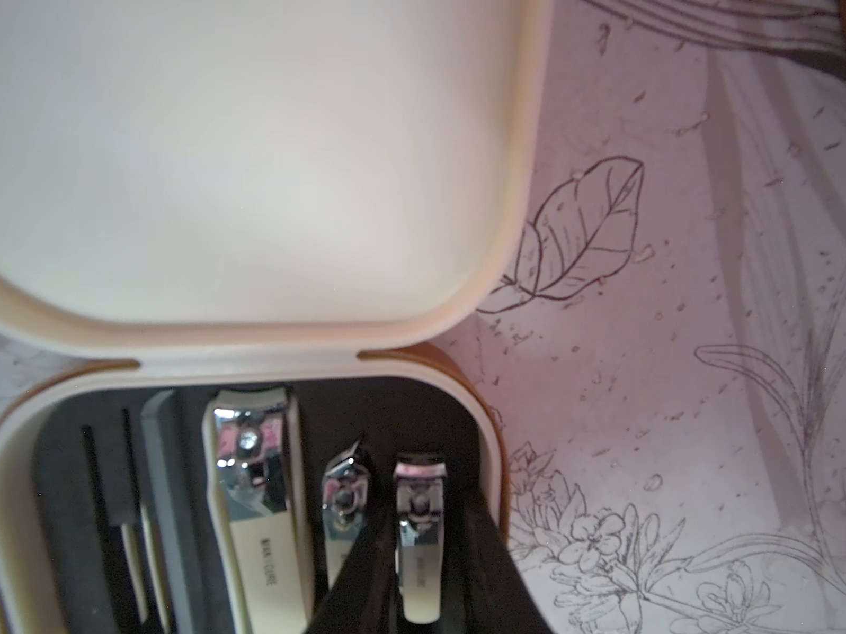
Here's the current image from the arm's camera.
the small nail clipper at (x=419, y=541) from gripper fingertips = 11 mm
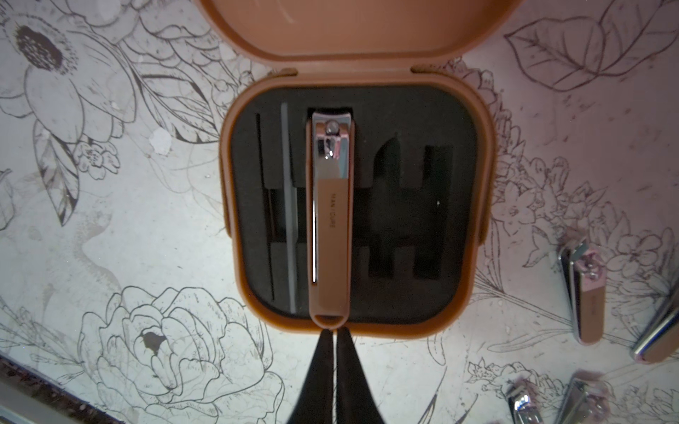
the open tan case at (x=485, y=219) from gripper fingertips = 78 mm
